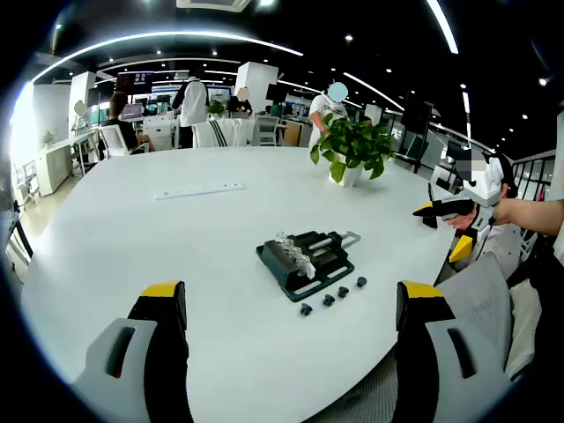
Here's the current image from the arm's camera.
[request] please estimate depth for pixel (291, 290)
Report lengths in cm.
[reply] 27.8 cm from the camera.
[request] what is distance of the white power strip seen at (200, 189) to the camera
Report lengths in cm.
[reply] I'd estimate 56.2 cm.
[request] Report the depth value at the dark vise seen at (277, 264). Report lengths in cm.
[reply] Depth: 28.8 cm.
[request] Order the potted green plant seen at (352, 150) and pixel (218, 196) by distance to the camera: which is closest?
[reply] Pixel (218, 196) is closest.
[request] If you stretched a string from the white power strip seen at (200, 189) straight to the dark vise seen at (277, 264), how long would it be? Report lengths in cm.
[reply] Best guess: 41.5 cm.
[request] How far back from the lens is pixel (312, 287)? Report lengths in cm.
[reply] Around 29.2 cm.
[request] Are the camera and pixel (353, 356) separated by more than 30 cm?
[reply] no
